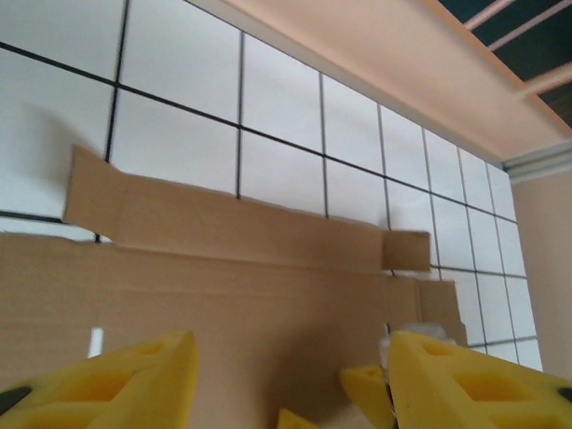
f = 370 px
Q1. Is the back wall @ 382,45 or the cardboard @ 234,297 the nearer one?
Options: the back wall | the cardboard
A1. the cardboard

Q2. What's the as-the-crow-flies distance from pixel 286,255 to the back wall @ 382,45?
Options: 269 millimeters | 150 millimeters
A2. 269 millimeters

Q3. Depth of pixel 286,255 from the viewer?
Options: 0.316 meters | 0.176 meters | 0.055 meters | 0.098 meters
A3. 0.316 meters

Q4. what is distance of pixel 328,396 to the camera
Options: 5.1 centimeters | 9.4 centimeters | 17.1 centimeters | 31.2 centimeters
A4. 31.2 centimeters

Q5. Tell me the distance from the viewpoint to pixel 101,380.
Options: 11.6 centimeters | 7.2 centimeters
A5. 7.2 centimeters

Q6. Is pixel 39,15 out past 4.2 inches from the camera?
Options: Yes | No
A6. Yes

